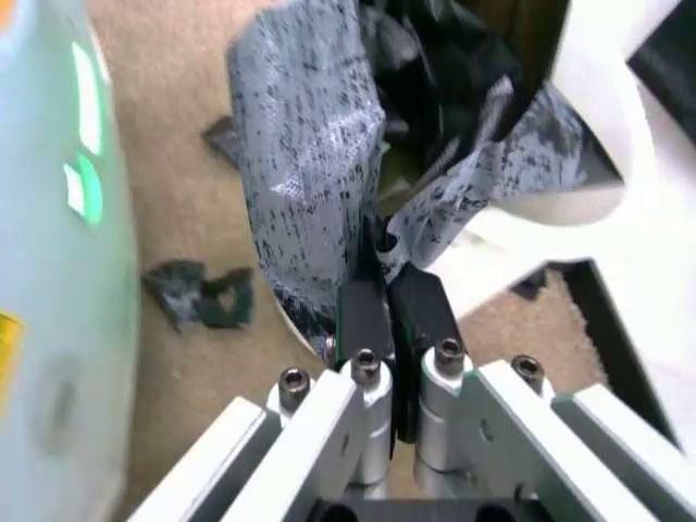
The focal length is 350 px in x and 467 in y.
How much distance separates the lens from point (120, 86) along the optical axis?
0.43m

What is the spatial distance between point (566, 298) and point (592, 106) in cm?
36.4

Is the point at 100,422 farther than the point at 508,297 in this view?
No

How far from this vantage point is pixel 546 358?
0.52 meters

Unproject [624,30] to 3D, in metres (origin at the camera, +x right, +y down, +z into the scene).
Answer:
(0.382, -0.237, 0.477)

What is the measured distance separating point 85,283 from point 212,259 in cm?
21.0

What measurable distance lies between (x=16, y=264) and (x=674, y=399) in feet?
2.18

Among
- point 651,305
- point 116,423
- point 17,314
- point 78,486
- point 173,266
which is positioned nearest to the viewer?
point 17,314

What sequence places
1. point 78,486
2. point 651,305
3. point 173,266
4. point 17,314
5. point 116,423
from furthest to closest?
point 651,305, point 173,266, point 116,423, point 78,486, point 17,314

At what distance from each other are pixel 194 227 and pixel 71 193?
0.746 feet

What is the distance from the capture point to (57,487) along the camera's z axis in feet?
0.54

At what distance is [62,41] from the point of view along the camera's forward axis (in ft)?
0.62

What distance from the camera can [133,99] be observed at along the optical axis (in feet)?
1.43

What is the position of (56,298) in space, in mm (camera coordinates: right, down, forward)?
(-134, 12, 162)

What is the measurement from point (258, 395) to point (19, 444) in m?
0.23

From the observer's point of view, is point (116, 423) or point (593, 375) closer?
point (116, 423)

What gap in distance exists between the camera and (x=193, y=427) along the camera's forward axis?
1.090ft

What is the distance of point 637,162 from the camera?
233mm

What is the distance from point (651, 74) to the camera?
42.2 centimetres

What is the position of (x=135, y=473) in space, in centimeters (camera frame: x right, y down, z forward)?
(-18.3, 13.8, 30.4)

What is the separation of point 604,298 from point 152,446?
1.990 feet

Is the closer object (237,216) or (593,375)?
(237,216)

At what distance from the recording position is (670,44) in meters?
0.40
